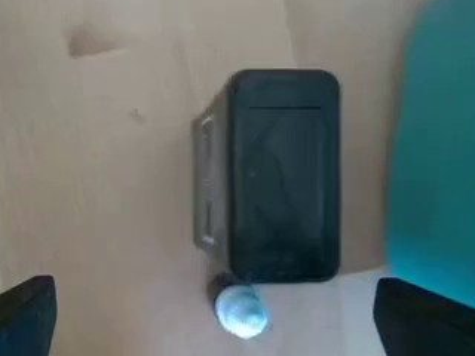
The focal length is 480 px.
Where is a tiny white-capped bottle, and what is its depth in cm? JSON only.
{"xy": [241, 312], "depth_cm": 17.4}
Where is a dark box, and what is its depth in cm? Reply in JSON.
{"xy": [267, 195], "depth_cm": 12.5}
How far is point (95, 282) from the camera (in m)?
0.205
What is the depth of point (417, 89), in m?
0.188
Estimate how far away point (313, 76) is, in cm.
12.5
